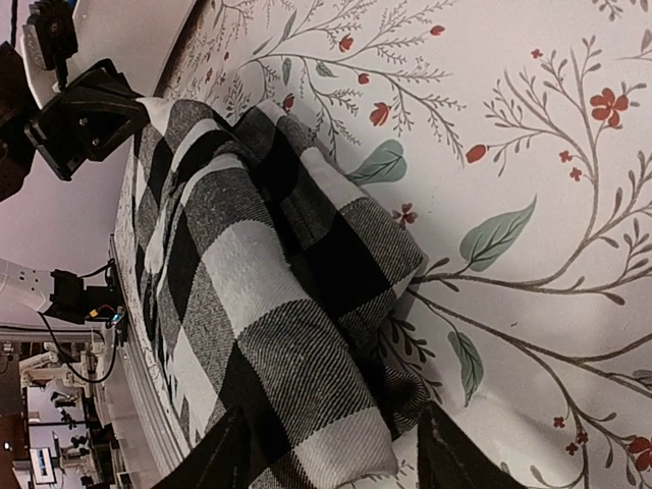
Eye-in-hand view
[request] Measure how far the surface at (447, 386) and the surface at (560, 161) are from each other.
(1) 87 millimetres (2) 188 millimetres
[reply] 1
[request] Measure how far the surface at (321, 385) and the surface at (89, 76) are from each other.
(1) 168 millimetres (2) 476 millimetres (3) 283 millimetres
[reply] 3
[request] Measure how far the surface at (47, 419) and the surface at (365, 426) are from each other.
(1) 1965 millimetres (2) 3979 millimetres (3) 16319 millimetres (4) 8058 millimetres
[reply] 2
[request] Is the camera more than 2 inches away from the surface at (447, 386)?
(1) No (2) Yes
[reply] 2
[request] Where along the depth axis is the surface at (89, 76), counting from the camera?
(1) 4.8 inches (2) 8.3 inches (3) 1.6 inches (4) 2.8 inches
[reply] 2
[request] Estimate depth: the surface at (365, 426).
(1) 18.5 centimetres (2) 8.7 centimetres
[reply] 2
